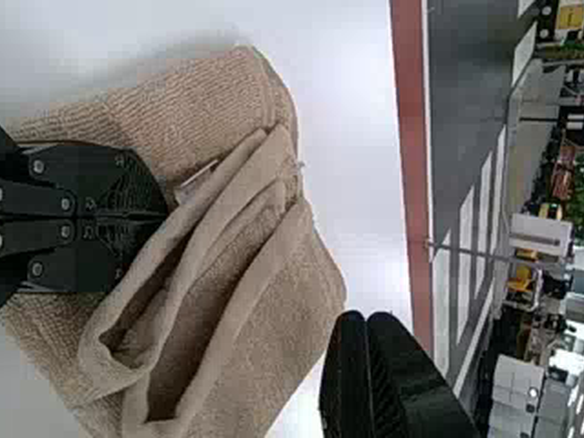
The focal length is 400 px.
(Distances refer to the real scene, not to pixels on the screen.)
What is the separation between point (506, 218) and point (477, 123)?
124.28 inches

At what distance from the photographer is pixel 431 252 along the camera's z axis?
3.362m

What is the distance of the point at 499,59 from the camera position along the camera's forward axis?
4282 millimetres

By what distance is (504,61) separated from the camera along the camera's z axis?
4515mm

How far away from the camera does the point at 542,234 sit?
269.40 inches

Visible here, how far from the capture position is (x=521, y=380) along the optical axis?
24.423ft

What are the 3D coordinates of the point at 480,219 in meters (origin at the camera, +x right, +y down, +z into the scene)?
(2.299, 0.012, 4.810)

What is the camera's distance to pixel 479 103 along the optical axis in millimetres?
3873

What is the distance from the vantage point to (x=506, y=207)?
6.259 meters

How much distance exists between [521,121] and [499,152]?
1392mm

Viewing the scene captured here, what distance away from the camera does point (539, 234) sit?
686.2 centimetres

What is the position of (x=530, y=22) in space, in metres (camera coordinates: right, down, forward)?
(3.297, -2.720, 5.424)
